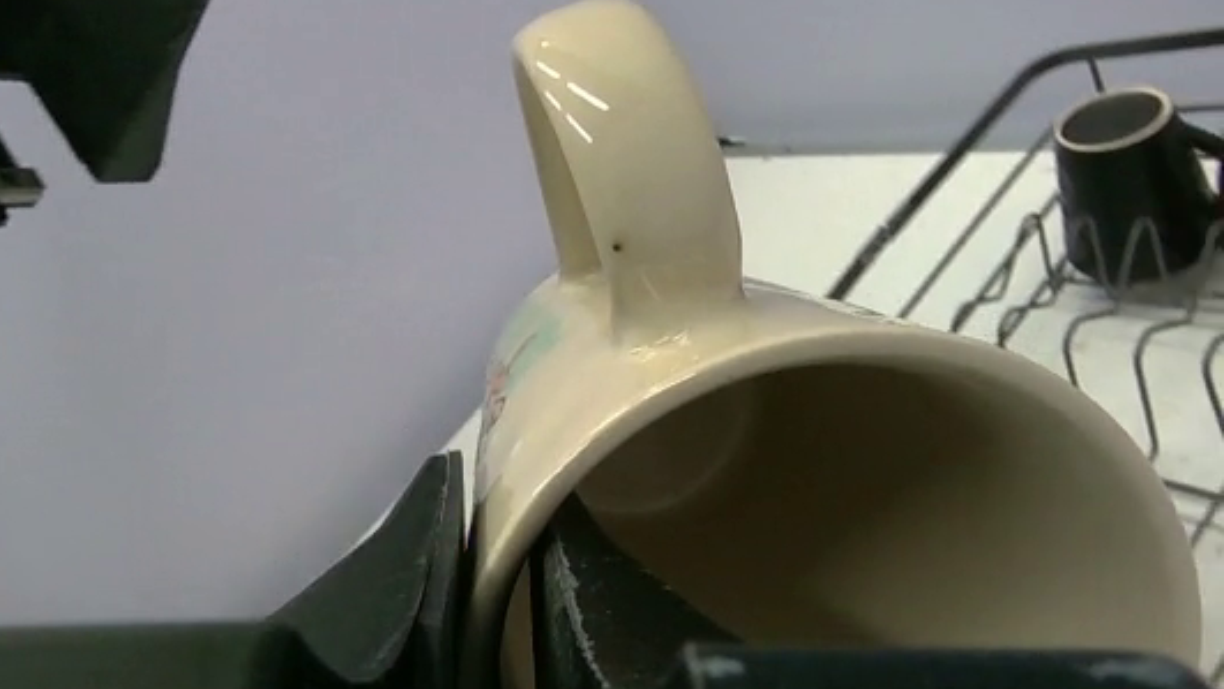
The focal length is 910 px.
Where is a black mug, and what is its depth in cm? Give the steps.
Position in the image: (1139, 203)
Opposite edges: (1132, 88), (1154, 280)
Span in the image = √((1154 − 1132)² + (280 − 88)²) = 193 px
Actual span ≈ 9.6 cm
Distance = focal length × actual span ÷ span in the image = 910 × 9.6 ÷ 193 = 45.3 cm
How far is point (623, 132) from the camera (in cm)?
11.2
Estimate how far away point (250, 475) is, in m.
0.805
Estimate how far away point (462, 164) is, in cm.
84.7
